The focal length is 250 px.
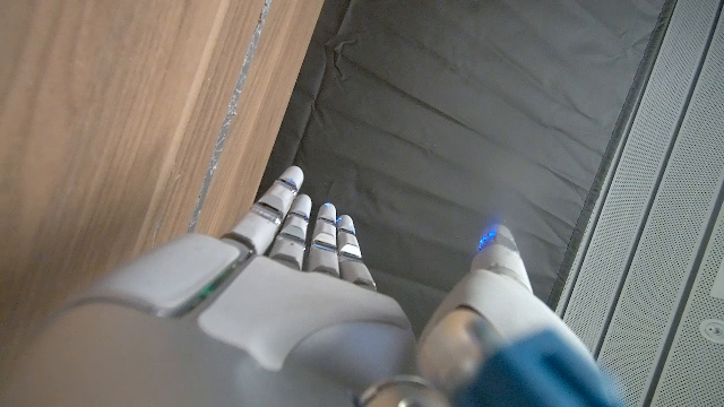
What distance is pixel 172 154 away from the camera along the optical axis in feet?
0.686

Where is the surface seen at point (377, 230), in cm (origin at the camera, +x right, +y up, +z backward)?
(2.6, -3.7, -58.5)

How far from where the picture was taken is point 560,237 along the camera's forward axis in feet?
2.228

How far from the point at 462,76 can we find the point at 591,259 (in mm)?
1309

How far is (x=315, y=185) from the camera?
0.554 m

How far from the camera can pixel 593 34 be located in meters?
0.653

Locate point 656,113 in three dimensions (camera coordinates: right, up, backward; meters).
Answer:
(1.460, 0.460, -1.273)

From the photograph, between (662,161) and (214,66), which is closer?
(214,66)

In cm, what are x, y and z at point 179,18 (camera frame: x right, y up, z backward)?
(-12.3, 11.8, -16.6)

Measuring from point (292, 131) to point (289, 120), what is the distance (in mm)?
23

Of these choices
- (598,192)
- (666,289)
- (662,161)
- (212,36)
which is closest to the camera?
(212,36)

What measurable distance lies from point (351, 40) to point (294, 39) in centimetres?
17.1

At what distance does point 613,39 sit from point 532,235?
0.523 meters

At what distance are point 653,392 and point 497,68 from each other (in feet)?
4.207

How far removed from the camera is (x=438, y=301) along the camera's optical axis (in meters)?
0.625

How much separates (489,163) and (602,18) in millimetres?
465

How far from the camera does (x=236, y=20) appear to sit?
23.5cm

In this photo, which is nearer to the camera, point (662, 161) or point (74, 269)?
point (74, 269)

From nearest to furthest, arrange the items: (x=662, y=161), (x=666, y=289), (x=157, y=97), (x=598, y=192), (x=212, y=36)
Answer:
(x=157, y=97), (x=212, y=36), (x=598, y=192), (x=666, y=289), (x=662, y=161)

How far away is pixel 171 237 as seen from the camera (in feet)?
0.830

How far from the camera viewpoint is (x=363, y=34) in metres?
0.554

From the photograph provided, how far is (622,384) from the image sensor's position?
3.448ft

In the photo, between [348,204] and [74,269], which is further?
[348,204]
